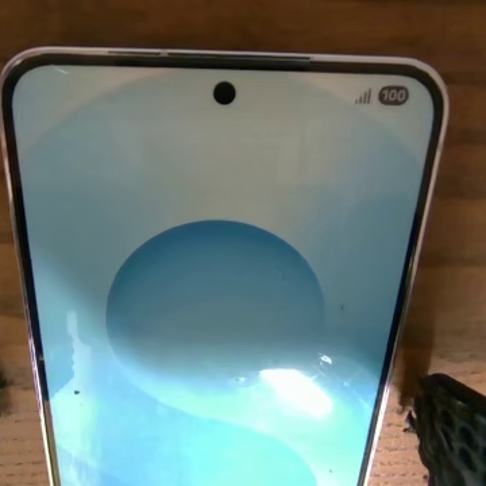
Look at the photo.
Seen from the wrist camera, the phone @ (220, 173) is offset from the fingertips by 0.4 cm to the right.
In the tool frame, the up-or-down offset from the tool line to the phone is 5.0 cm up.
